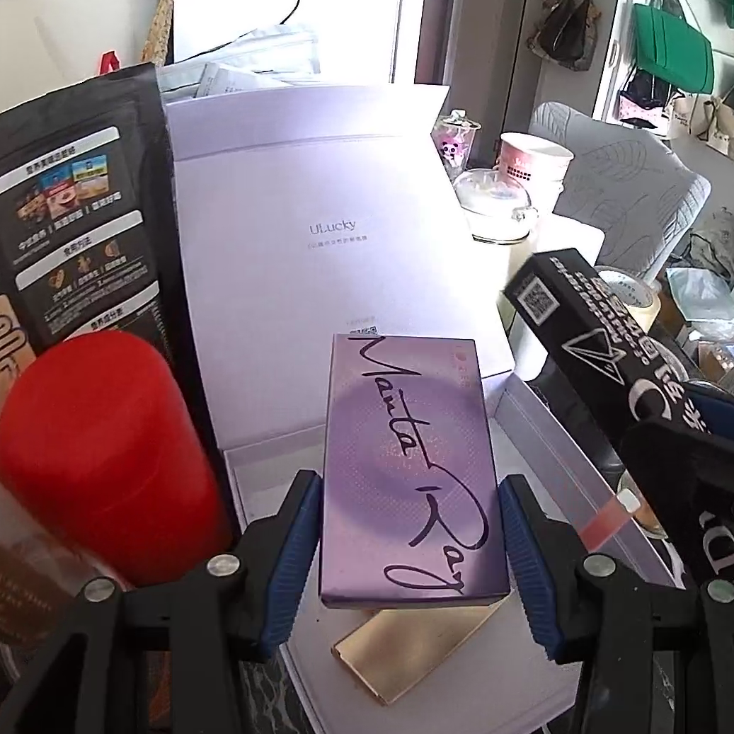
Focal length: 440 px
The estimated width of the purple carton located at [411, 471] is 1.9 inches.
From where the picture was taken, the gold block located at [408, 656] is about 7.5 inches away.
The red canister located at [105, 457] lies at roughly 5.6 inches from the camera.
